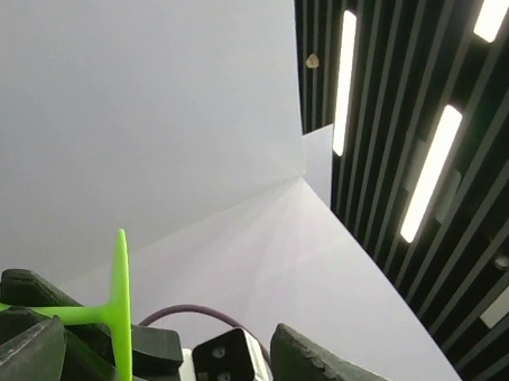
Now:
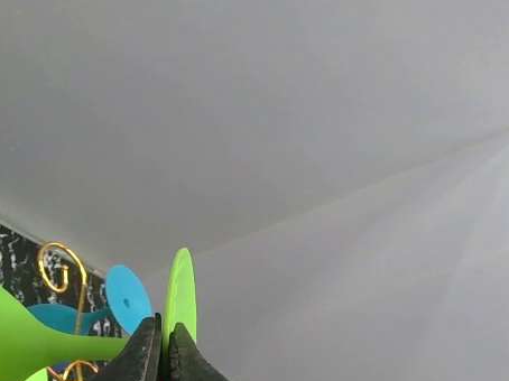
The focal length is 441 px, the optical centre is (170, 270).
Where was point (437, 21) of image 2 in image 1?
[220, 96]
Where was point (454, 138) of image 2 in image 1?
[250, 186]
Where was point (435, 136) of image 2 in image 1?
[236, 183]
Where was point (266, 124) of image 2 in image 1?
[102, 166]
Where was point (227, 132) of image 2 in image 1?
[69, 171]
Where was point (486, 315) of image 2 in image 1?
[279, 314]
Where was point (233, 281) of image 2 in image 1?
hidden
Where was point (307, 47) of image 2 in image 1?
[128, 105]
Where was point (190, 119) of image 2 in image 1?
[35, 157]
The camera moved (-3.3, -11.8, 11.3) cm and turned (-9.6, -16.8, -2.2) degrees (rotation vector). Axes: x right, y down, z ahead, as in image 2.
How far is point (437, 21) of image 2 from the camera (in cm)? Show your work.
In image 1: (220, 96)
Lens distortion: too large to triangulate
Depth ≈ 64.0 cm
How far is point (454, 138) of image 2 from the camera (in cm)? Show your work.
In image 1: (250, 186)
Lens distortion: too large to triangulate
Depth ≈ 85.9 cm
